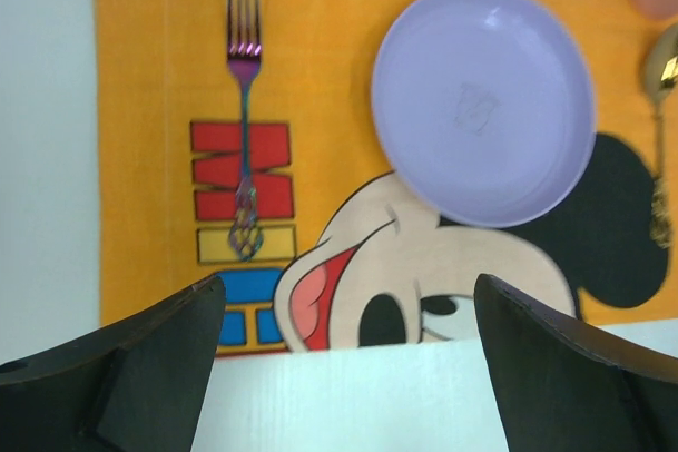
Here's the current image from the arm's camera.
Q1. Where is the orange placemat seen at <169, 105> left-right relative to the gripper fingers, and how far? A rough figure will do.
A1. left: 13 cm

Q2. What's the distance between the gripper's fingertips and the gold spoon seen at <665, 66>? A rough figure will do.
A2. 42 cm

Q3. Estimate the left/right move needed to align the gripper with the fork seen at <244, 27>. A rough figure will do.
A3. left: 8 cm

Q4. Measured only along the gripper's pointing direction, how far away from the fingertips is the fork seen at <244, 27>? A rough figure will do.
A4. 25 cm

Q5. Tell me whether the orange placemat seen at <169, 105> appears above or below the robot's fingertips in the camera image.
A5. above

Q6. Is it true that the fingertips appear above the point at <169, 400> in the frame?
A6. yes

